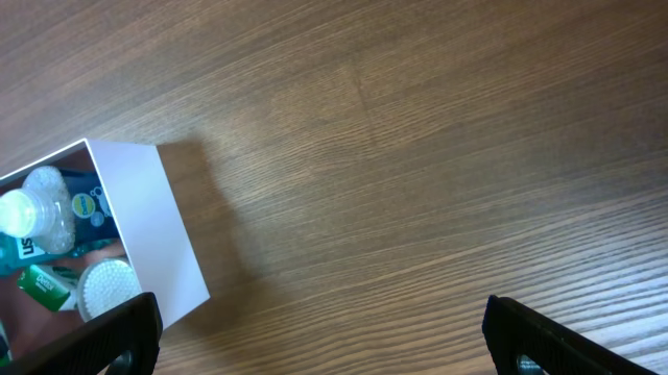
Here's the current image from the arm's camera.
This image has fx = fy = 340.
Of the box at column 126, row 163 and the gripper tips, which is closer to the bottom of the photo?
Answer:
the gripper tips
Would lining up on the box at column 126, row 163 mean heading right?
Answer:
no
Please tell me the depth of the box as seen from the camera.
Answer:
13.3 inches
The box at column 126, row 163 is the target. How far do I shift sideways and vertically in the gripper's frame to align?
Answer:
left by 8.1 inches; down by 1.9 inches
